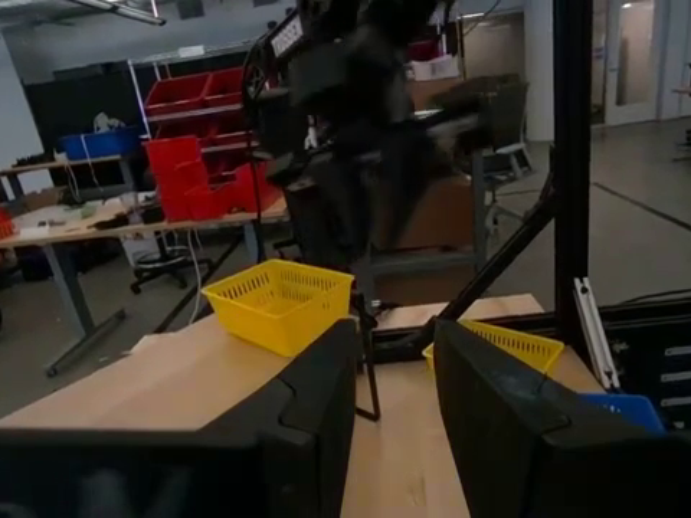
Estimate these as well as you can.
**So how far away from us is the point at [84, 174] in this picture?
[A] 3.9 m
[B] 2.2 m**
[A]

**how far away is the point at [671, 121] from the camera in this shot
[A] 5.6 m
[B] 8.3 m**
[A]

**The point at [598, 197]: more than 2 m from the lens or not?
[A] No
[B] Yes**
[B]

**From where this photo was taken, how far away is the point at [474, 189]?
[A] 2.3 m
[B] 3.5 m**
[A]

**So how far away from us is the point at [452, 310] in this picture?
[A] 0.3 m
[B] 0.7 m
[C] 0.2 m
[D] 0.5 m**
[B]

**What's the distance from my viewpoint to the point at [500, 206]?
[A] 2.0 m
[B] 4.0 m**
[B]

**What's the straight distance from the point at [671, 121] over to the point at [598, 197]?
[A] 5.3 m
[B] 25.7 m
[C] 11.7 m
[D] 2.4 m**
[D]

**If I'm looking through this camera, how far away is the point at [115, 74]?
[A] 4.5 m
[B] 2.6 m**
[A]

